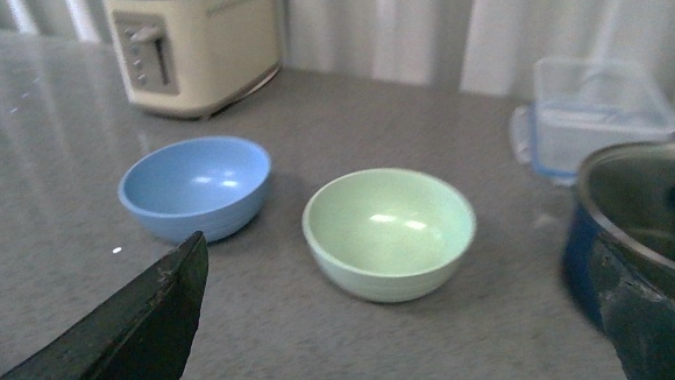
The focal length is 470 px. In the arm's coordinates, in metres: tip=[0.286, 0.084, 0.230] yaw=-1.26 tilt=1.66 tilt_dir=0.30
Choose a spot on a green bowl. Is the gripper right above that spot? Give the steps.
Green bowl: pixel (388, 232)
Going straight down, the gripper lands: below the picture
Error right in the picture ≈ 0.019 m
Error up in the picture ≈ 0.267 m
Picture right, in the arm's axes = (cos(yaw), sin(yaw)) = (cos(-1.26), sin(-1.26)) = (0.306, -0.952)
Picture up, in the arm's axes = (-sin(yaw), cos(yaw)) = (0.952, 0.306)
Move = error right × picture right + error up × picture up = 0.019 × (0.306, -0.952) + 0.267 × (0.952, 0.306) = (0.260, 0.064) m
New position = tip + move = (0.286, 0.084) + (0.260, 0.064) = (0.546, 0.148) m
Distance to move = √(0.260² + 0.064²) = 0.268 m
Lined up (within 0.02 m)? 0.268 ≥ 0.02, so no
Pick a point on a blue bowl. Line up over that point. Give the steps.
Blue bowl: pixel (197, 188)
Going straight down, the gripper lands: below the picture
Error right in the picture ≈ -0.176 m
Error up in the picture ≈ 0.336 m
Picture right, in the arm's axes = (cos(yaw), sin(yaw)) = (cos(-1.26), sin(-1.26)) = (0.306, -0.952)
Picture up, in the arm's axes = (-sin(yaw), cos(yaw)) = (0.952, 0.306)
Move = error right × picture right + error up × picture up = -0.176 × (0.306, -0.952) + 0.336 × (0.952, 0.306) = (0.266, 0.270) m
New position = tip + move = (0.286, 0.084) + (0.266, 0.270) = (0.552, 0.354) m
Distance to move = √(0.266² + 0.270²) = 0.379 m
Lined up already (within 0.02 m)? 0.379 ≥ 0.02, so no
